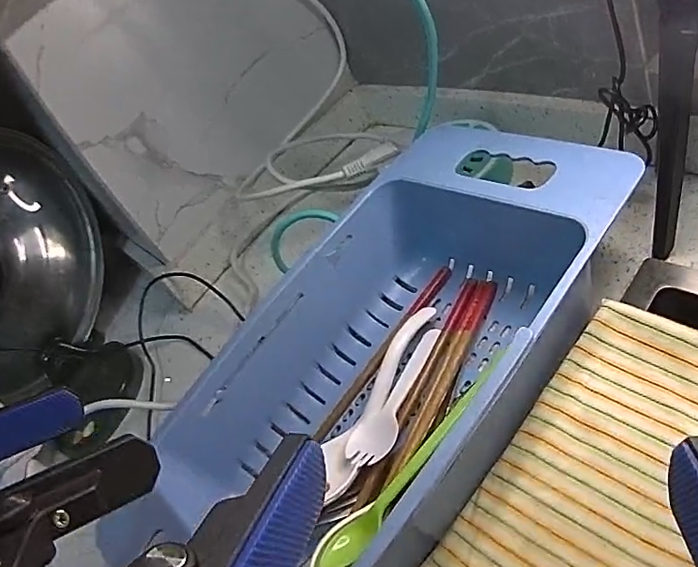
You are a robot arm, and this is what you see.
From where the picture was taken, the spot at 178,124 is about 53.2 cm away.
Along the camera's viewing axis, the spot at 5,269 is 56.8 cm out.
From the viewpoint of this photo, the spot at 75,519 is 13.9 cm away.
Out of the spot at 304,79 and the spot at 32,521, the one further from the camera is the spot at 304,79.
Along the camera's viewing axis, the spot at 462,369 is 36.3 cm out.
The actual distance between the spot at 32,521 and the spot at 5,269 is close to 54.1 cm.
